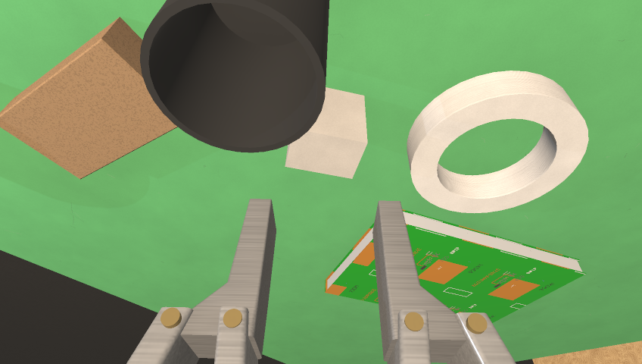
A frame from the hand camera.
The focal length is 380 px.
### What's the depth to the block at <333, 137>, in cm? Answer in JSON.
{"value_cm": 21.8}

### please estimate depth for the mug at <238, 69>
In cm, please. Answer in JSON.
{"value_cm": 20.1}

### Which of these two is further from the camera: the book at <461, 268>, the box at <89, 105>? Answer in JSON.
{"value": "book"}

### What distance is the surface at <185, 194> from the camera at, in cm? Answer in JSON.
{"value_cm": 33.4}

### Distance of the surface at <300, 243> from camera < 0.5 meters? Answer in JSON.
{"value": true}

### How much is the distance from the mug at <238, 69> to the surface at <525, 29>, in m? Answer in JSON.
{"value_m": 0.161}

